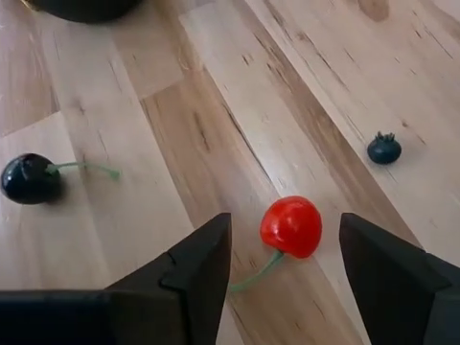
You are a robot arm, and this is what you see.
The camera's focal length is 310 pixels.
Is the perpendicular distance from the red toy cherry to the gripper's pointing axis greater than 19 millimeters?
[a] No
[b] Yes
[a] No
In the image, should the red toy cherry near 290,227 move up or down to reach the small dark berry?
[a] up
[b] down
[a] up
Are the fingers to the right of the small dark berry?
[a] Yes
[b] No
[b] No
